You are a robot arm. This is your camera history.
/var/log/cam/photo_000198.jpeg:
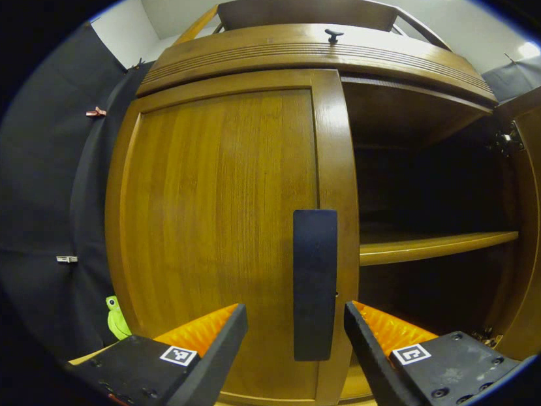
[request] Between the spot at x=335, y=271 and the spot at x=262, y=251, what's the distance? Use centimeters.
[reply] 7.0
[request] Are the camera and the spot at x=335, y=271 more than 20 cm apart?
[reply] no
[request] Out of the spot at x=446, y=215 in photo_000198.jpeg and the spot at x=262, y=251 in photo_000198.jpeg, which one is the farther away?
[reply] spot at x=446, y=215 in photo_000198.jpeg
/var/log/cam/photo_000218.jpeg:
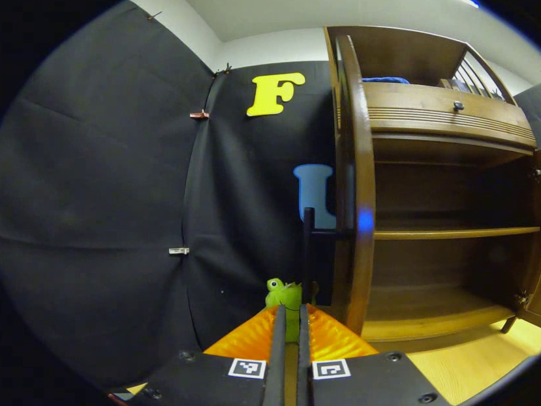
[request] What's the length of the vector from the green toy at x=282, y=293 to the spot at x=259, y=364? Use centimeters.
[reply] 47.5
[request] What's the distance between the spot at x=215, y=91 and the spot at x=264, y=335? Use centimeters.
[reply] 126.3
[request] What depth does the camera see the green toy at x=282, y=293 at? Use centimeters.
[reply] 49.2
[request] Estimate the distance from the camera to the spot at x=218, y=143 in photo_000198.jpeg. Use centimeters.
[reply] 19.7
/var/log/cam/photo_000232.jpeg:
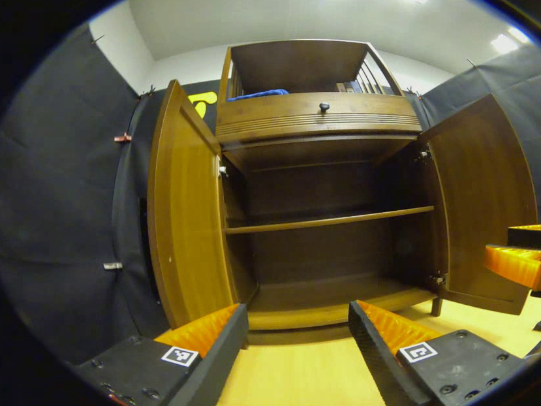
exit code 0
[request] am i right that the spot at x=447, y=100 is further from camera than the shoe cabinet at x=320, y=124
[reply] yes
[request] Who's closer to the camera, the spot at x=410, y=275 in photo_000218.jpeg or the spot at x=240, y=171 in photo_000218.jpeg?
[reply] spot at x=410, y=275 in photo_000218.jpeg
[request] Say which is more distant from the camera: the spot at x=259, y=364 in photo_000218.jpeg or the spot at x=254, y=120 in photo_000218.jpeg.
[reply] spot at x=254, y=120 in photo_000218.jpeg
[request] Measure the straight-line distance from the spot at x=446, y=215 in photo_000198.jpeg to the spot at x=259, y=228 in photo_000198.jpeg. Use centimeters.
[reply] 41.3
